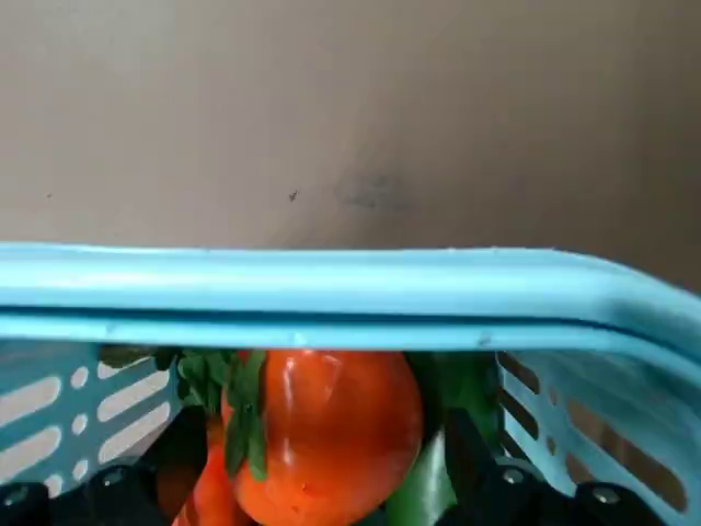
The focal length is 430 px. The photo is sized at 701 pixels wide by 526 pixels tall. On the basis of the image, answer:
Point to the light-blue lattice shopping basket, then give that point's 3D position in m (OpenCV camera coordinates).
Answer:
[329,295], at (-0.003, 0.005, 0.064)

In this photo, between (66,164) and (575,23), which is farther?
(66,164)

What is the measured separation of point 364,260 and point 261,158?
0.16 metres

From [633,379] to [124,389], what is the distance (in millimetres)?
177

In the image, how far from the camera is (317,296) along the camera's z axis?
6.4 cm

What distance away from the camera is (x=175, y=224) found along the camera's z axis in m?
0.22

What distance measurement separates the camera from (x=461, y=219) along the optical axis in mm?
206

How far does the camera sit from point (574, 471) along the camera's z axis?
0.12m

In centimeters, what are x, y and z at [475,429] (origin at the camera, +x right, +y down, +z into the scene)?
(3.6, 4.7, 12.2)

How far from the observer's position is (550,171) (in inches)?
7.96

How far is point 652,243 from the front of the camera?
0.661 feet

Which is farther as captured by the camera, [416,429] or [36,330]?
[416,429]

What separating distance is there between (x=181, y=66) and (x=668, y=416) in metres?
0.23

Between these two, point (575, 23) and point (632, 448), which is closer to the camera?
point (632, 448)

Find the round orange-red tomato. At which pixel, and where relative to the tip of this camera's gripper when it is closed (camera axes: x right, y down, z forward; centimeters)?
[324,430], offset (0.0, 0.0, -1.7)

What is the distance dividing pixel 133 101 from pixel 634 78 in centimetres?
24.4

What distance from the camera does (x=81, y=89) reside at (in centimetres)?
21.5

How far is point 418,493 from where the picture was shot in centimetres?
17.8

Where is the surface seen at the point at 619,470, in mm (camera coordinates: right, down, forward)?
(65, 50, 102)
